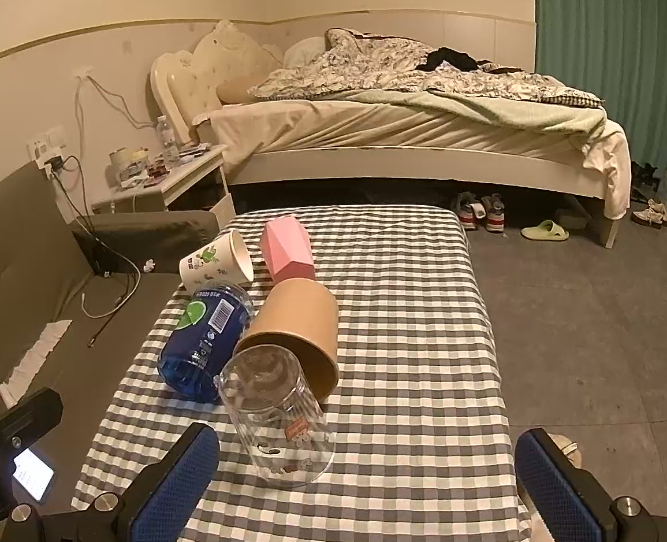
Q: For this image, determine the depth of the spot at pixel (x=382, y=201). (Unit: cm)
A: 173.1 centimetres or so.
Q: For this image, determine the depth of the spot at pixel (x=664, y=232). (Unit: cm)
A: 144.9 centimetres or so.
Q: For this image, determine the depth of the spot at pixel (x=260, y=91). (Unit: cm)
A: 149.3 centimetres or so.
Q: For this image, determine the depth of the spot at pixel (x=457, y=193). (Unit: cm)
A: 160.4 centimetres or so.
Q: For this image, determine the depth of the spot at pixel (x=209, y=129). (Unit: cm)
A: 147.3 centimetres or so.
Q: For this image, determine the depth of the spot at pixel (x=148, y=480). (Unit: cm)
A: 6.9 centimetres or so.
